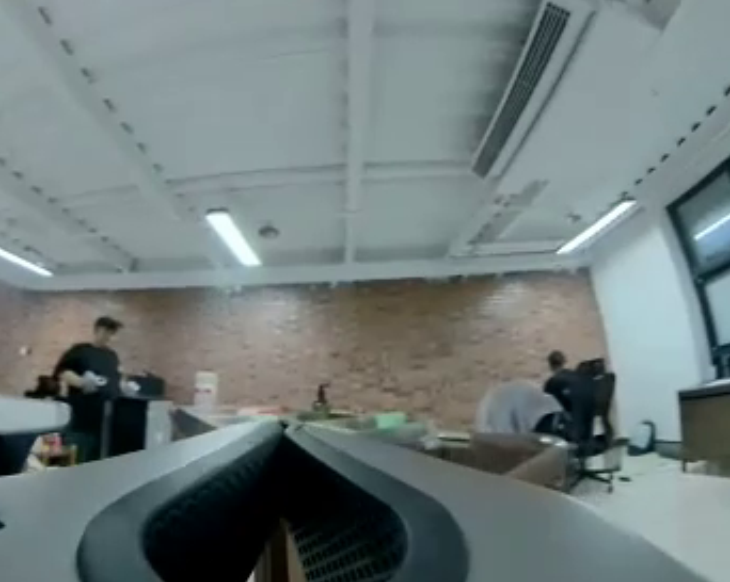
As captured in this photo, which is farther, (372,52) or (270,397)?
(270,397)

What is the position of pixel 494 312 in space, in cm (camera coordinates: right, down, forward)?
(225.4, 38.4, 570.0)

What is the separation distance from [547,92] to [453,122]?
3.185 feet

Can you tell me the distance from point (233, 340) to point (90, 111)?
404.2 cm

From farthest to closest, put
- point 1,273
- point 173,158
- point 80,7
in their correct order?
point 1,273 > point 173,158 > point 80,7

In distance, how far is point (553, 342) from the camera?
567.8 centimetres

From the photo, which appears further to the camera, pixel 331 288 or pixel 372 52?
pixel 331 288

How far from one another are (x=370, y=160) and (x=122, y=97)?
256.7cm

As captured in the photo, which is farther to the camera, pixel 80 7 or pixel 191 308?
pixel 191 308

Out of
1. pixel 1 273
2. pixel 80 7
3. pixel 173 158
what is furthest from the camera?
pixel 1 273

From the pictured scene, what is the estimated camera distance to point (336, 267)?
5568 millimetres

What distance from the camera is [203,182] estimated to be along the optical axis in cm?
331.1

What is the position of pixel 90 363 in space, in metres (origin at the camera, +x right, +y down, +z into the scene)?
(-2.709, 0.825, 2.478)

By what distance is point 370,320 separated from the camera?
213.32 inches

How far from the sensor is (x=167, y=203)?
10.697ft

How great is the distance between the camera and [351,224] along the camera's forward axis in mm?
4317

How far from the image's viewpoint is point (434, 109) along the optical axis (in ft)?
9.080

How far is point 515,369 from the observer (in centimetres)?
547.3

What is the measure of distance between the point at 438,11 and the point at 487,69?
73.0 centimetres

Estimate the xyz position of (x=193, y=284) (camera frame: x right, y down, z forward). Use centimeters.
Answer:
(-304.6, -7.6, 518.6)

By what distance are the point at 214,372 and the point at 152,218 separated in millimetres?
2693

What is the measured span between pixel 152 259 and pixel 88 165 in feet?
9.700

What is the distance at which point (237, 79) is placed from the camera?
2.121 meters
